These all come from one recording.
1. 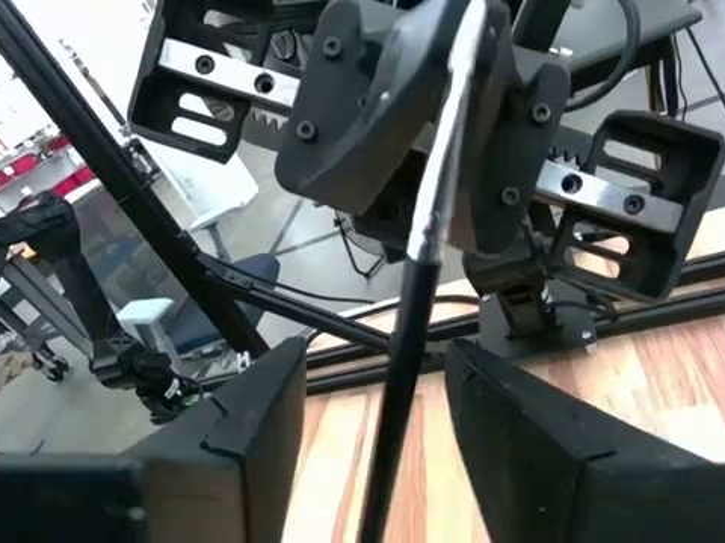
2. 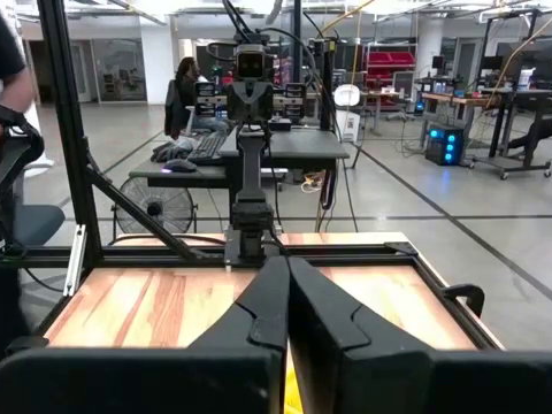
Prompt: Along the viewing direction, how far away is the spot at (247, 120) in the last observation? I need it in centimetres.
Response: 59.5 centimetres

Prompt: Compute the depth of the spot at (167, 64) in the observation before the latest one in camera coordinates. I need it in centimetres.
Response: 15.3 centimetres

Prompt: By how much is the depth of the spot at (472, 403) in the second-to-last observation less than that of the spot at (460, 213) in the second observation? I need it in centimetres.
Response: 335.3 centimetres

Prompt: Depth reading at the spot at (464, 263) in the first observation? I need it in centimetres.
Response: 52.5 centimetres

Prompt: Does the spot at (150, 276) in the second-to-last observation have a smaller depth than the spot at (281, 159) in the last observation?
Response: no

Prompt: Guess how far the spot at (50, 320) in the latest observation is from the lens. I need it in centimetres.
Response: 64.3 centimetres

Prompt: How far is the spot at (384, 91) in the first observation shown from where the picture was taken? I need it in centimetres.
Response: 9.7 centimetres

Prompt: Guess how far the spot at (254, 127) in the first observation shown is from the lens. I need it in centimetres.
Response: 16.4 centimetres

